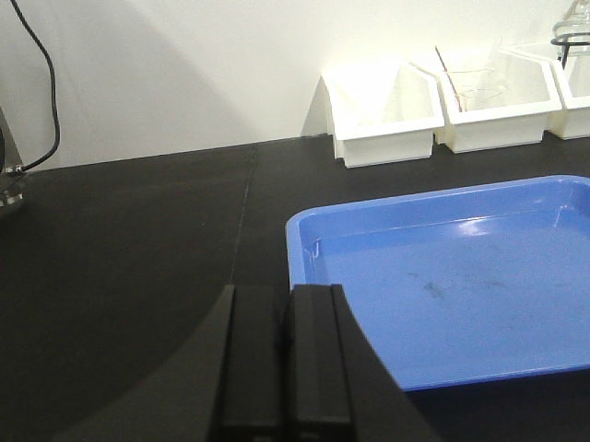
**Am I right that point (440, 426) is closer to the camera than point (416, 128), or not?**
Yes

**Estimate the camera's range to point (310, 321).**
~9.6 centimetres

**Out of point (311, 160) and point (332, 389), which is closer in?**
Point (332, 389)

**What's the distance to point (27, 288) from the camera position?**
~50.3 centimetres

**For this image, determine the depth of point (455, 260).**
~43.7 centimetres

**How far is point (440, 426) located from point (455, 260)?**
~18.5 centimetres

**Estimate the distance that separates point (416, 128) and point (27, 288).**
~53.0 centimetres

